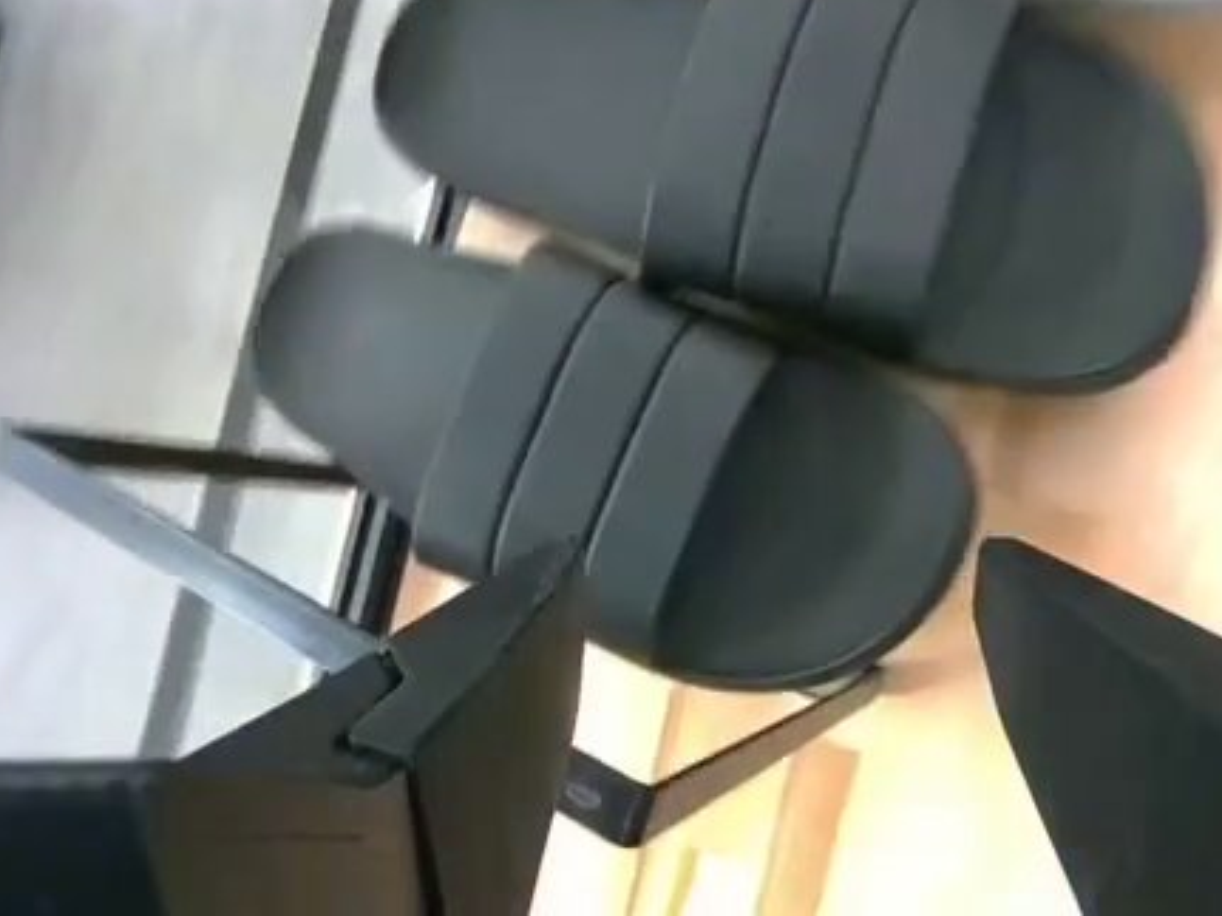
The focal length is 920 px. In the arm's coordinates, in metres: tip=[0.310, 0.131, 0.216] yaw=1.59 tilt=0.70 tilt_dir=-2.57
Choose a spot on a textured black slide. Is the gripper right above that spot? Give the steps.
Textured black slide: pixel (866, 160)
Where the gripper would land: (1004, 611)
Gap right in the image ≈ -0.015 m
Gap up in the image ≈ 0.116 m
Image right, in the arm's axes = (cos(yaw), sin(yaw)) = (cos(1.59), sin(1.59)) = (-0.019, 1.000)
Image up, in the arm's axes = (-sin(yaw), cos(yaw)) = (-1.000, -0.019)
Move = gap right · image right + gap up · image up = -0.015 · (-0.019, 1.000) + 0.116 · (-1.000, -0.019) = (-0.116, -0.017) m
New position = tip + move = (0.310, 0.131) + (-0.116, -0.017) = (0.194, 0.114) m
Length of the move = √((-0.116)² + (-0.017)²) = 0.117 m
Lined up (within 0.02 m)? 0.117 ≥ 0.02, so no
